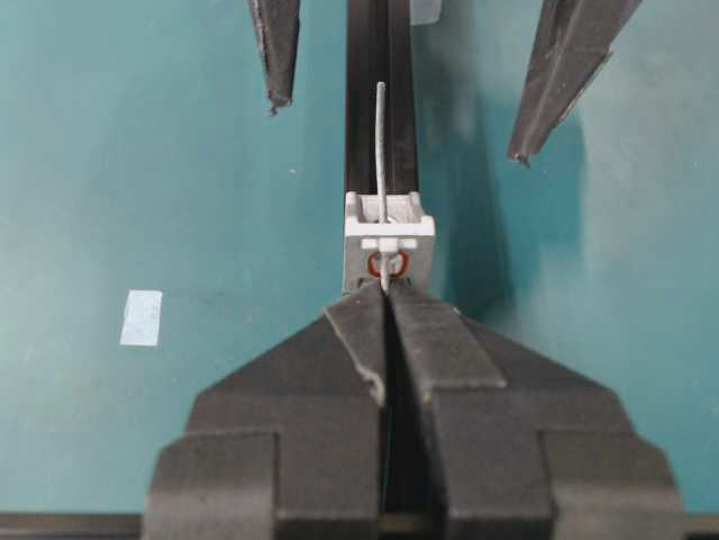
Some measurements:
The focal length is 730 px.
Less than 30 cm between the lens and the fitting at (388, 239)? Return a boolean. True
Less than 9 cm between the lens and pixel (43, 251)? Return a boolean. False
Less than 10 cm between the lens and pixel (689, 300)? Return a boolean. False
